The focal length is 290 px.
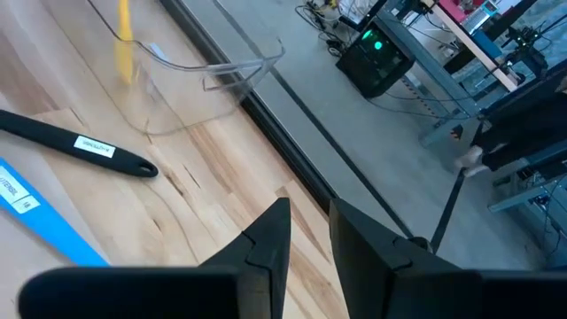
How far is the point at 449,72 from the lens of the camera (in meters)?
2.630

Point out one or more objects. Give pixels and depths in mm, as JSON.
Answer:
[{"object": "table", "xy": [309, 232], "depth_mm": 344}]

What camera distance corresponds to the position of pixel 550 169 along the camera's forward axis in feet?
9.445

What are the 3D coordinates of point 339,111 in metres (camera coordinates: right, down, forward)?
(0.452, -0.401, 2.324)

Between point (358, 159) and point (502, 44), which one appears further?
point (502, 44)

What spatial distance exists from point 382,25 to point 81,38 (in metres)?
2.663

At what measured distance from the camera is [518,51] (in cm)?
236.8

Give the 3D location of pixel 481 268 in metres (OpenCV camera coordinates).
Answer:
(1.496, 0.810, 2.164)

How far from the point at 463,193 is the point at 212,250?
303.8 cm

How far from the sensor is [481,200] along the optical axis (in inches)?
112.31

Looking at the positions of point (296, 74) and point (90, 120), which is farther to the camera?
point (296, 74)

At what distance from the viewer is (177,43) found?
39.9 cm

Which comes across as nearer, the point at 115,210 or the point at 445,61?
the point at 115,210

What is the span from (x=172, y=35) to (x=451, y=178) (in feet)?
9.719

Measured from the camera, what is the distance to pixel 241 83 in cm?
32.1

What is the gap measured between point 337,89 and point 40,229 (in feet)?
8.139

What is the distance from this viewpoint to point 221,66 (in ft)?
0.844

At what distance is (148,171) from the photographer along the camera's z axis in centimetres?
26.8
